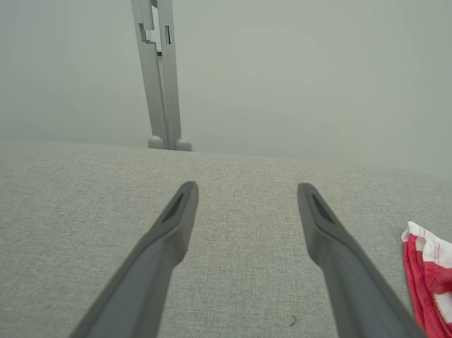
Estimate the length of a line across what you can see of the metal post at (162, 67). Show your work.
True size ≈ 8.0 cm
Edge pixels: (141, 70), (176, 66)
Size in pixels = √((176 − 141)² + (70 − 66)²) = 35 px
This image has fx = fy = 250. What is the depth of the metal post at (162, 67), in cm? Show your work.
Depth = focal length × true size / size in pixels = 250 × 8.0 / 35 = 57.1 cm
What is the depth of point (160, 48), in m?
0.539
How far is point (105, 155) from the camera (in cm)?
34.0
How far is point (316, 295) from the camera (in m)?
0.192
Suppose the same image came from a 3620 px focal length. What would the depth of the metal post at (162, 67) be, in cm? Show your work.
Depth = focal length × true size / size in pixels = 3620 × 8.0 / 35 = 827.4 cm
